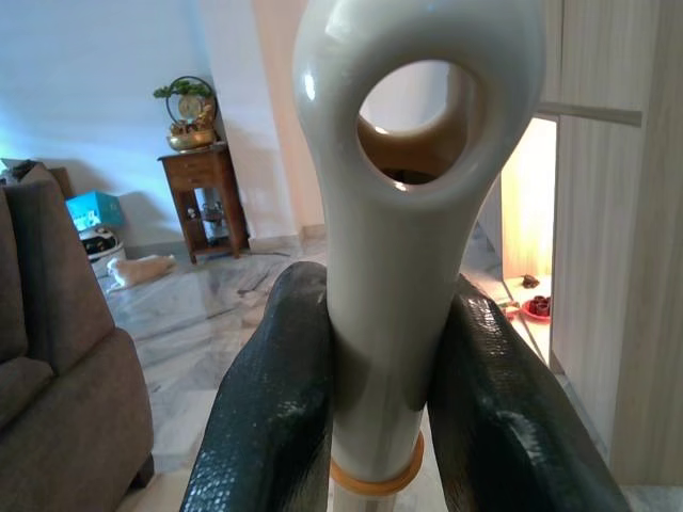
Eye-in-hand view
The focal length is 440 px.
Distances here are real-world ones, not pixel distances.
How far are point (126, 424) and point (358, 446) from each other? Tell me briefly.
Between point (126, 424) and point (358, 446), the distance is 1066 mm.
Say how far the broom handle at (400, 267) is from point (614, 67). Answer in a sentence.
The actual distance between the broom handle at (400, 267) and point (614, 67) is close to 923 mm.
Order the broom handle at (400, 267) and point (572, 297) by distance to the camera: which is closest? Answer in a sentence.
Checking the broom handle at (400, 267) against point (572, 297), the one with less depth is the broom handle at (400, 267).
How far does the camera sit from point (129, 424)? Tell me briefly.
Along the camera's viewing axis, point (129, 424) is 979 mm out.
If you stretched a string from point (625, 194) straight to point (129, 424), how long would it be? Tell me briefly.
The distance from point (625, 194) to point (129, 424) is 1125 mm.
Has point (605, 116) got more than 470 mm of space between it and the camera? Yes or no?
yes
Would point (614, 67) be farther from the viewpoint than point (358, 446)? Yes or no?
yes
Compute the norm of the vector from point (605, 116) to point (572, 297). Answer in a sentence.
Measured point to point, point (605, 116) and point (572, 297) are 441 mm apart.
